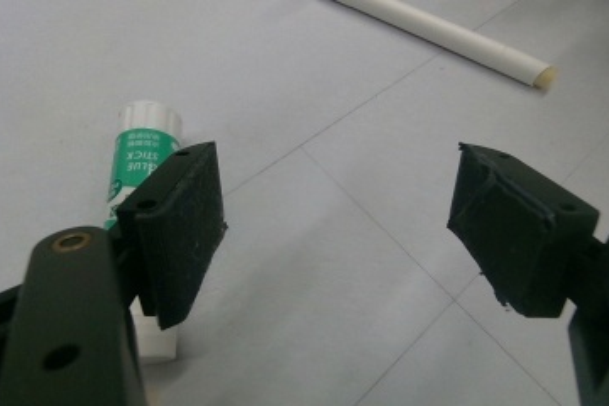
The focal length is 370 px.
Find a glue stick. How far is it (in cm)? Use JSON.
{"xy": [137, 153], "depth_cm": 13.2}
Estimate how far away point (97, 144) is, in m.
0.161
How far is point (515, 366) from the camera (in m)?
0.130
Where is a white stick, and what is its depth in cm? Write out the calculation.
Pixel: (452, 38)
Endpoints: (441, 46), (452, 22)
Span in the image = √((452 - 441)² + (46 - 22)²) = 26 px
Actual span ≈ 1.3 cm
Depth = focal length · actual span / span in the image = 370 · 1.3 / 26 = 18.5 cm
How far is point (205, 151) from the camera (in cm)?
8.9
